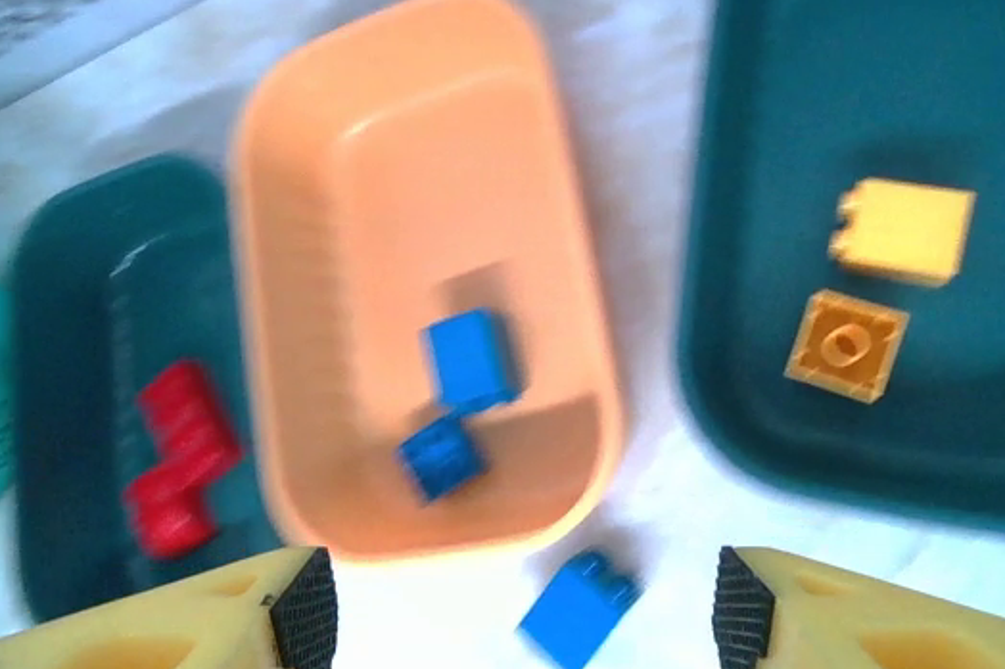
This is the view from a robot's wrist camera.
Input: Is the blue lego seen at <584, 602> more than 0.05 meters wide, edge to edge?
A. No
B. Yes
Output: A
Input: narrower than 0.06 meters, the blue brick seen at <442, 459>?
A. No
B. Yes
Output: B
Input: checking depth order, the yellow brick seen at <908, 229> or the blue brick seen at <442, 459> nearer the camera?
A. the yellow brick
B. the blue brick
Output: A
